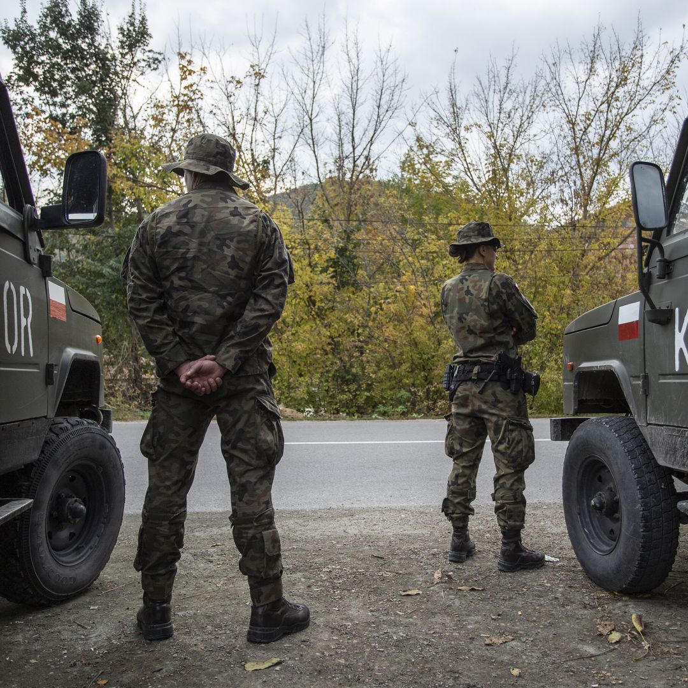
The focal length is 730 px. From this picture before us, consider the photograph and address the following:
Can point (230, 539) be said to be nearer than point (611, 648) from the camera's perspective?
No

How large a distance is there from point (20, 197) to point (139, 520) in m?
2.96

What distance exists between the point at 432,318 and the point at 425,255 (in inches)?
73.3

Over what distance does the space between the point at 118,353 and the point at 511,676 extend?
16220mm

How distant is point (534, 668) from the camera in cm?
279

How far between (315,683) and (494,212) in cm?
1499

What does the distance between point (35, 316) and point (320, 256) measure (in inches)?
590

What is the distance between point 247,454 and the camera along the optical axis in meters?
3.07

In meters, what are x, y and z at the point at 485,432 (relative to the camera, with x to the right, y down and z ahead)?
(0.84, 0.53, 4.35)

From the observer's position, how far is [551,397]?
14.7 m

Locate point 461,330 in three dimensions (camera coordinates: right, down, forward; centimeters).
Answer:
(70, -8, 439)

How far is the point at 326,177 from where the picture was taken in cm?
2050

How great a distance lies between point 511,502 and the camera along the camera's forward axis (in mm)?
4098

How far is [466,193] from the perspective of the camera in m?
17.5

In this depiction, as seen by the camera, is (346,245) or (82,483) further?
(346,245)

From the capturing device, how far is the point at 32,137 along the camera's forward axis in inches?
752

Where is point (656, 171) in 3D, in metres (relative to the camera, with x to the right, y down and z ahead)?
(1.34, -0.74, 3.14)

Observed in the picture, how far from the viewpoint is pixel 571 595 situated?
11.8 ft

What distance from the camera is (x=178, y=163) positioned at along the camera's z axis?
329cm

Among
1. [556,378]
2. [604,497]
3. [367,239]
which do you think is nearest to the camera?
[604,497]

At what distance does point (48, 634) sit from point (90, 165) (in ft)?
6.77

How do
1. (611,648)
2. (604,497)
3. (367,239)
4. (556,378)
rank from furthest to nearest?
1. (367,239)
2. (556,378)
3. (604,497)
4. (611,648)

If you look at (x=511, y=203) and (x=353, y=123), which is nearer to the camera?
(x=511, y=203)
